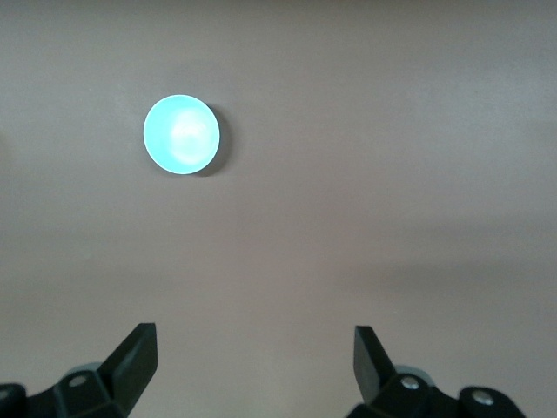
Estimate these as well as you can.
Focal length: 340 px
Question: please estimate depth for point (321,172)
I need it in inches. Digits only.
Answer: 22.0

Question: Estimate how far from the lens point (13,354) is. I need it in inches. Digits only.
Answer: 25.3

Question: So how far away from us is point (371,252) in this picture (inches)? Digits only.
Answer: 22.6

